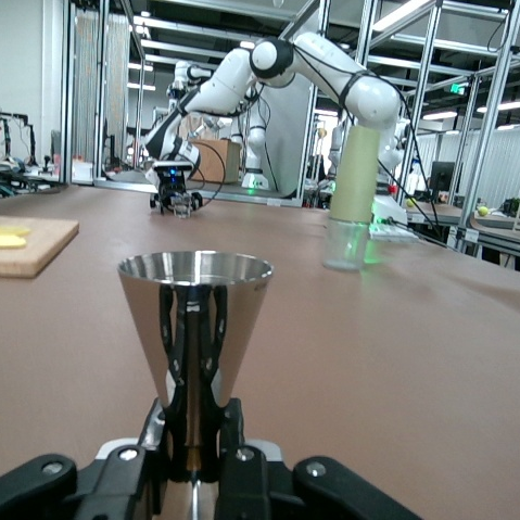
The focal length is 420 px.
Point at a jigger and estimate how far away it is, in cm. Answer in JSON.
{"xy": [193, 302], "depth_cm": 10.9}
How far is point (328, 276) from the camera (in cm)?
66.5
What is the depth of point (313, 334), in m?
0.413
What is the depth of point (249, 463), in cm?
11.3
